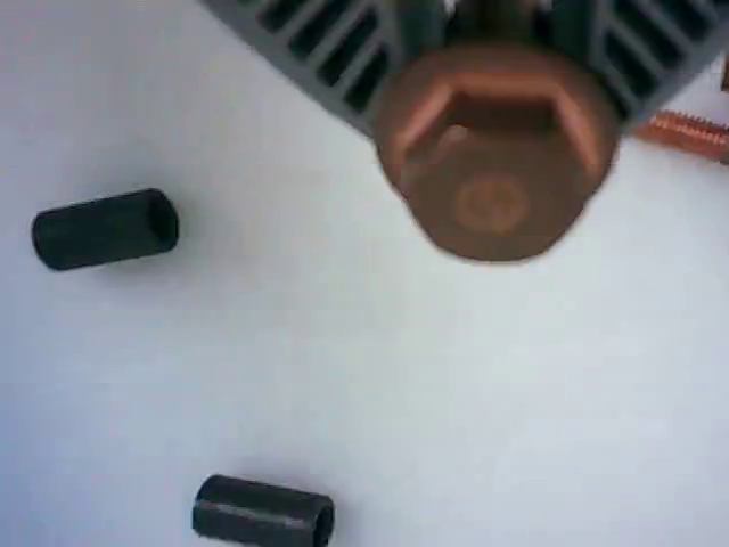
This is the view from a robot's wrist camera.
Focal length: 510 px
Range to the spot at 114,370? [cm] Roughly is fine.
about 26 centimeters
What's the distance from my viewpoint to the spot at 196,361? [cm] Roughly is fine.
about 27 centimeters
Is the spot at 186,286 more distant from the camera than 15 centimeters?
yes
